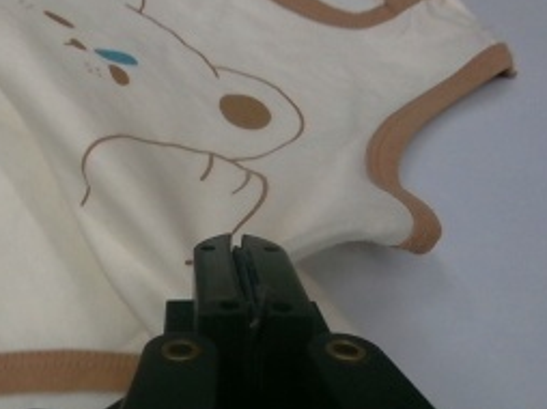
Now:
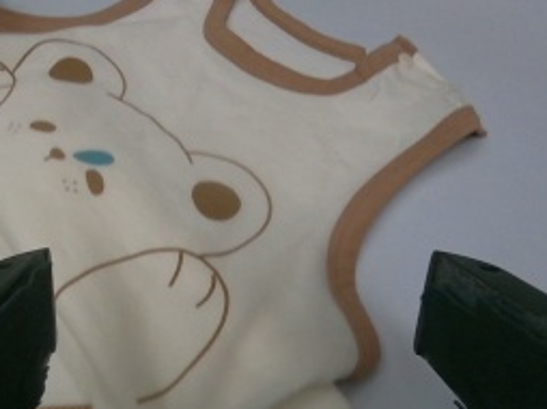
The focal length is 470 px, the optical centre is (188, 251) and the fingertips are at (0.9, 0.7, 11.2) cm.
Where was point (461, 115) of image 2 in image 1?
[495, 52]
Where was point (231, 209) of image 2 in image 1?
[261, 121]
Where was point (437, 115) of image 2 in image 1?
[470, 52]
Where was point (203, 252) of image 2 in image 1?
[234, 157]
